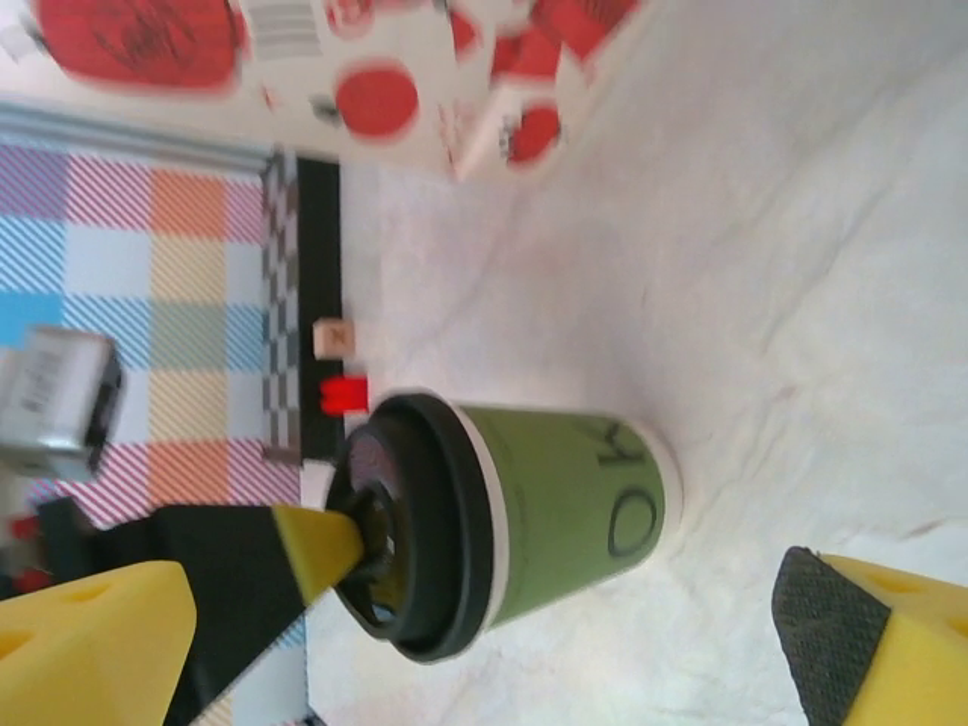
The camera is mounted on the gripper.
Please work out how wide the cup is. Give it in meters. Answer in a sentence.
To fit around the cup, the fingers should spread 0.076 m.
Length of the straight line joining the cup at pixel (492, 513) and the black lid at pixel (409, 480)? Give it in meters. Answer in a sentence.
The distance of the cup at pixel (492, 513) from the black lid at pixel (409, 480) is about 0.026 m.
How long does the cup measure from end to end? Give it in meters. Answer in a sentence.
At full length, the cup measures close to 0.115 m.
